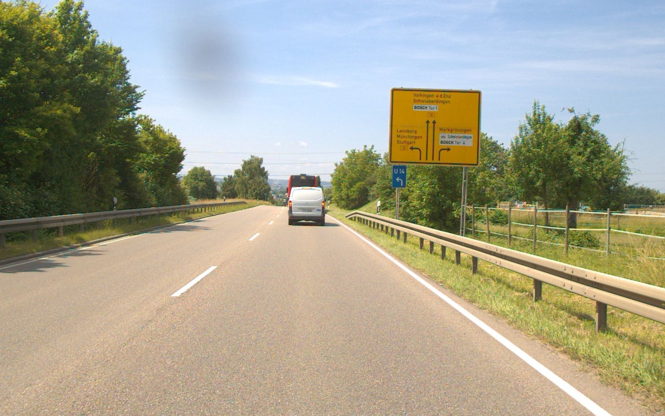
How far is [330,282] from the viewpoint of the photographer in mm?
11435

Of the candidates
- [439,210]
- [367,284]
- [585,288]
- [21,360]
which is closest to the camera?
[21,360]

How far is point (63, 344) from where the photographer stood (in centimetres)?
667

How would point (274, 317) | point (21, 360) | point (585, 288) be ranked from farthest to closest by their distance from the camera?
point (274, 317) > point (585, 288) > point (21, 360)

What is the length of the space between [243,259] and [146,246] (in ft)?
16.0

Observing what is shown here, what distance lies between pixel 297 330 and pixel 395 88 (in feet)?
67.4

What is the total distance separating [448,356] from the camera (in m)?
6.39

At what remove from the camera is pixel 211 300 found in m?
9.34

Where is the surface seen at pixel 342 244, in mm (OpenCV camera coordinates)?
(305, 1074, 19746)

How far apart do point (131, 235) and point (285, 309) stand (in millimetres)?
15615

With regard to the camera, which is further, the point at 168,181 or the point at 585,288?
the point at 168,181

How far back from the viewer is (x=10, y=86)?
2187 cm

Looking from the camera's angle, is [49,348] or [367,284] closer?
[49,348]

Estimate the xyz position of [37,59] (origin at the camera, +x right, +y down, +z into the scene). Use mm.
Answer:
(-10996, -5270, 23888)

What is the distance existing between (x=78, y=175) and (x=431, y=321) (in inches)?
1001

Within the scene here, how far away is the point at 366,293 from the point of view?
10220mm

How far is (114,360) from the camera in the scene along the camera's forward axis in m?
6.13

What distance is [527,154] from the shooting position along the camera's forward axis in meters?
30.3

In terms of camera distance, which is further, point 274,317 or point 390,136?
point 390,136

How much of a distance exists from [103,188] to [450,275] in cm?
2925

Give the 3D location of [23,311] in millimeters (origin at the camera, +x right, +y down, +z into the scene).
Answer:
(-4039, 1289, 8466)

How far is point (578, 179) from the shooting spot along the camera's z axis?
2985cm

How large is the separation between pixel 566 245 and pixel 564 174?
6.14m
